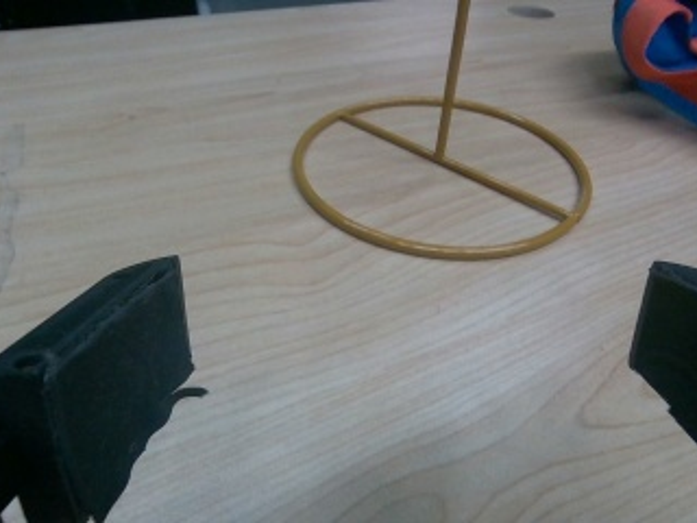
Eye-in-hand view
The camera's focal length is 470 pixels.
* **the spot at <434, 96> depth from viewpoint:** 31.9 cm
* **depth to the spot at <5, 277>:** 19.3 cm
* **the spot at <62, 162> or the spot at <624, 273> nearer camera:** The spot at <624, 273>
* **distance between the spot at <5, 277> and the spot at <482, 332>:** 18.9 cm
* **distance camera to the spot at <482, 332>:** 17.4 cm
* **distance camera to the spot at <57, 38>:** 40.3 cm
